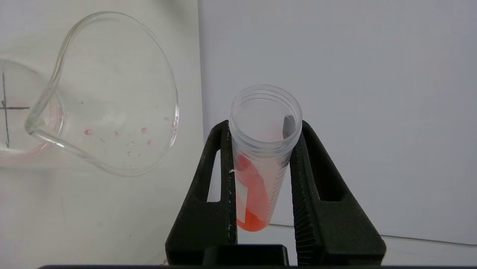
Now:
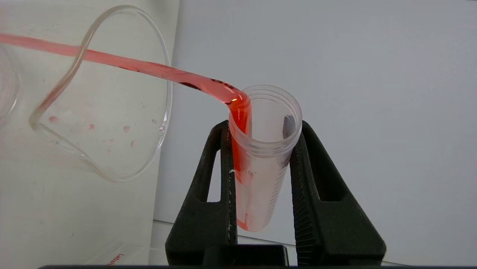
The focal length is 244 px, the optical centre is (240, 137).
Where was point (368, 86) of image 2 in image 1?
[415, 43]
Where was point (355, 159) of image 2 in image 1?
[412, 129]
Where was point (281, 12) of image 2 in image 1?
out of view
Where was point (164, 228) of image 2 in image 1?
hidden
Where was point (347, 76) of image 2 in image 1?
[386, 37]
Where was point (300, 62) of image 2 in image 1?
[329, 35]
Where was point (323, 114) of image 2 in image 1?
[364, 85]
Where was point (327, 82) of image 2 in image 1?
[363, 49]
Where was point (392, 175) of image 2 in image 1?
[465, 142]
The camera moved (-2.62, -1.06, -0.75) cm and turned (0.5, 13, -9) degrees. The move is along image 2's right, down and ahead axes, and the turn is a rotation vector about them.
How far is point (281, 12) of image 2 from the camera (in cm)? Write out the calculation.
Same point in image 1: out of view, so can't triangulate
Depth by eye: about 37.4 cm
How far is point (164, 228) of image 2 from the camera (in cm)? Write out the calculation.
Same point in image 1: hidden, so can't triangulate
Depth by eye: about 40.8 cm
